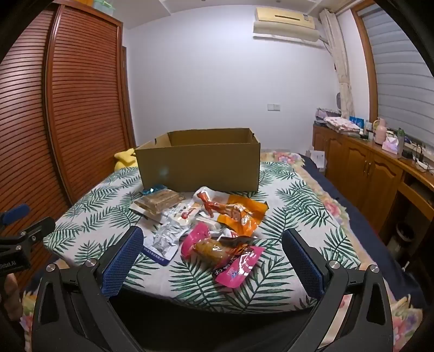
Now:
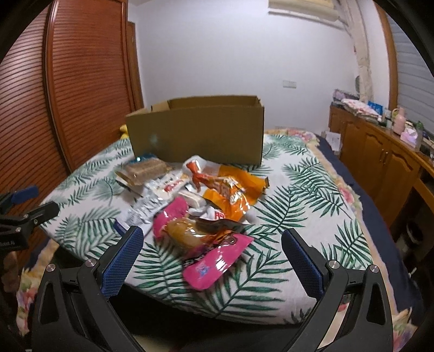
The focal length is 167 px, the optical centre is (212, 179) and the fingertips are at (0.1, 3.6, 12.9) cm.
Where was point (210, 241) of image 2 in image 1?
[233, 253]
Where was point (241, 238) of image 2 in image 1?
[256, 248]
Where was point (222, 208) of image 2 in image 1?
[235, 228]
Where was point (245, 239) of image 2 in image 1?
[259, 249]
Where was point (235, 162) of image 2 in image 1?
[236, 190]
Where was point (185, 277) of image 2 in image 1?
[218, 282]
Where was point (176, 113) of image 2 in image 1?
[183, 149]
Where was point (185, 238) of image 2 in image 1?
[213, 253]
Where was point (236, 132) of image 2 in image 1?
[237, 165]
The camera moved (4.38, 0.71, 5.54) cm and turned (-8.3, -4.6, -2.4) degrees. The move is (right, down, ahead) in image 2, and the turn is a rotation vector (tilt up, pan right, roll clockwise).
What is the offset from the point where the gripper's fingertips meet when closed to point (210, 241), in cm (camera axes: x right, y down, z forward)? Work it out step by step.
Same point in image 1: (233, 253)
Lens distortion: small
Corrected for the turn = (233, 253) rotated by (8.3, 4.6, 2.4) degrees = (243, 227)
Shift in x = 243 - 210 = 33 px
Pixels from centre = 243 - 212 = 31 px
Depth = (focal length * move right - pixels from centre * move ahead) / shift = (167 * 4.38 - 31 * 5.54) / 33 = (731.46 - 171.74) / 33 = 559.72 / 33 = 17.0 cm
Right of the camera ~ -0.2 cm
Down from the camera ~ 6.5 cm
Offset = (right, down, depth) - fingertips = (-0.2, 6.5, 17.0) - (0.1, 3.6, 12.9) = (-0.3, 2.9, 4.1) cm
Would closing now pinch that exact spot? no
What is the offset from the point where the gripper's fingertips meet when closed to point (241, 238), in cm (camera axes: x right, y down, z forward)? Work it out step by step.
Same point in image 1: (256, 248)
Lens distortion: too large to triangulate
Estimated depth ~ 15.6 cm
Right of the camera ~ 2.9 cm
Down from the camera ~ 5.8 cm
Offset = (right, down, depth) - fingertips = (2.9, 5.8, 15.6) - (0.1, 3.6, 12.9) = (2.8, 2.2, 2.7) cm
Would closing now pinch that exact spot? no
